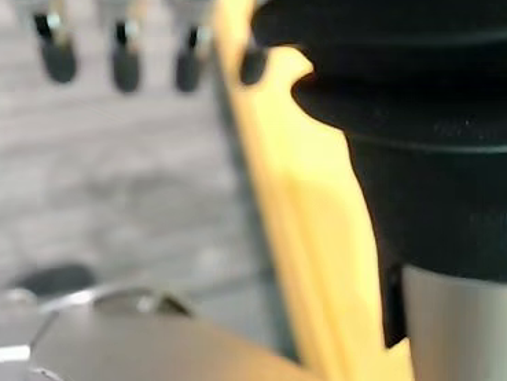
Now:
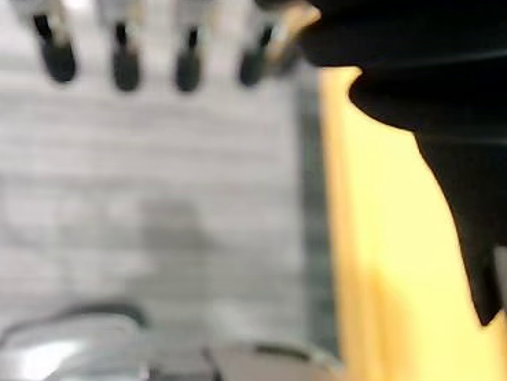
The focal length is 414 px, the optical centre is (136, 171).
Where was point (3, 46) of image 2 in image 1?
out of view
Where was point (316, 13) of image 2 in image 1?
on the gripper
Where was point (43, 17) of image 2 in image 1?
on the gripper
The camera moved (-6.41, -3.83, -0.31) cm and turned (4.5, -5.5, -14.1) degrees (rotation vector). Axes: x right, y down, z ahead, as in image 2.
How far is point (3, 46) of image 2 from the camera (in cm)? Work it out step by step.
In image 1: out of view, so can't triangulate
Depth ≈ 64.4 cm
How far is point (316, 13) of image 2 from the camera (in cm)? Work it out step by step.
In image 1: it moves with the camera, so can't triangulate
Depth ≈ 7.5 cm
